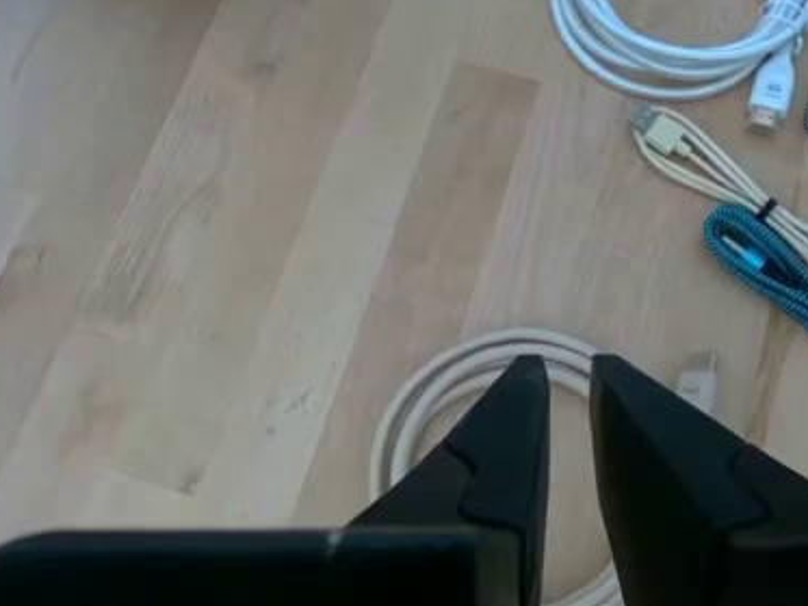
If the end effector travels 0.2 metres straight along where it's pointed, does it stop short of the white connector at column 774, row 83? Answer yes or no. yes
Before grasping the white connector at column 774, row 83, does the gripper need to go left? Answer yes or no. no
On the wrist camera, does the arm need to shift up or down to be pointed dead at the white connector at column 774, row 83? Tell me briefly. Shift up.
